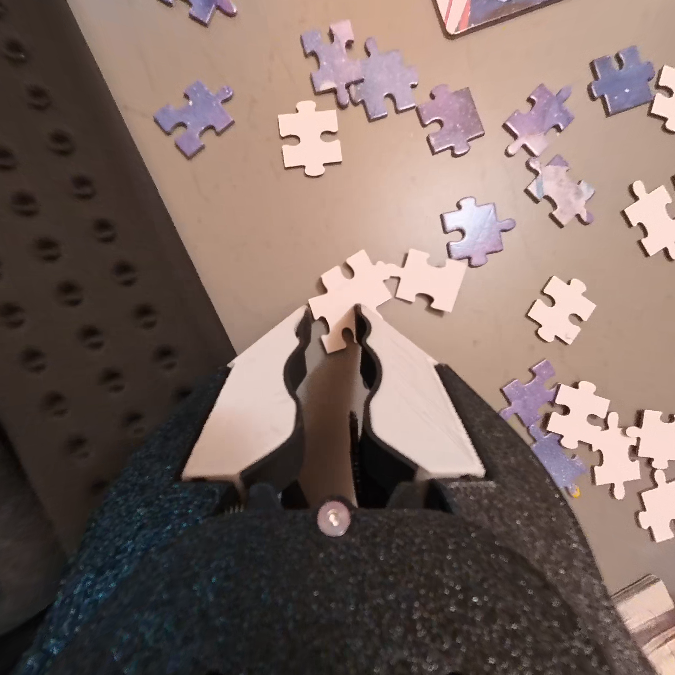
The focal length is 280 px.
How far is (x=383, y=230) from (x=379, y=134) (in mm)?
53

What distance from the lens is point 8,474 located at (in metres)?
0.128

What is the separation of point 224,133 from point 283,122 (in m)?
0.032

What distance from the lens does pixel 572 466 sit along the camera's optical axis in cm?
16.6

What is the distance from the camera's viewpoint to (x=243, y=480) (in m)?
0.062

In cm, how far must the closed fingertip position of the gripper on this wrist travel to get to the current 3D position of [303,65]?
13.4

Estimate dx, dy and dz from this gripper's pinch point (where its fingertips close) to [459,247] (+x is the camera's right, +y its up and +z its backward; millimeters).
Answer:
(70, 36, -8)

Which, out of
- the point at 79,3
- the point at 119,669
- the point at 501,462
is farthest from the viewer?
the point at 79,3

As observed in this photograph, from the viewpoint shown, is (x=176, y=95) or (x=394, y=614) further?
(x=176, y=95)

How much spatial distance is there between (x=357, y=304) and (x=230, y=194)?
0.299 feet

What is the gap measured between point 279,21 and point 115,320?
0.179m

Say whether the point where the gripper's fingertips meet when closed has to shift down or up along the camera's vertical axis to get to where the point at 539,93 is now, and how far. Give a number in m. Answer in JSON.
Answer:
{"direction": "up", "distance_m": 0.122}

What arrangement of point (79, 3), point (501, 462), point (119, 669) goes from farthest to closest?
point (79, 3), point (501, 462), point (119, 669)

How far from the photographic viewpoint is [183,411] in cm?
7.8

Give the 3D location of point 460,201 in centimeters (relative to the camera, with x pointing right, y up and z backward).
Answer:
(6.9, 7.6, -15.9)

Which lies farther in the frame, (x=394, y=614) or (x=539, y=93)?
(x=539, y=93)

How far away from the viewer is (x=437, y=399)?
0.081 m

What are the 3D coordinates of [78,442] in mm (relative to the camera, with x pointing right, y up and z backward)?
(-116, -47, -127)

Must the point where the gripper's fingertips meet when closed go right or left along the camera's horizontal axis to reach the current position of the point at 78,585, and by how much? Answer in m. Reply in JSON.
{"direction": "left", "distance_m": 0.042}

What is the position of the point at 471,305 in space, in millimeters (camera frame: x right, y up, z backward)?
(77, 18, -162)

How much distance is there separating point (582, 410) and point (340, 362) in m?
0.143

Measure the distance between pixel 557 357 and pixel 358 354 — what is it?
0.117m

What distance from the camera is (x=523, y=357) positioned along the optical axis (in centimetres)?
16.5

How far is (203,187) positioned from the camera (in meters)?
0.153

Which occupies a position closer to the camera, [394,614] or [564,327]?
[394,614]

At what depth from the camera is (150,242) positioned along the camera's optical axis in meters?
0.138

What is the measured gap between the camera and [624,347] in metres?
0.167
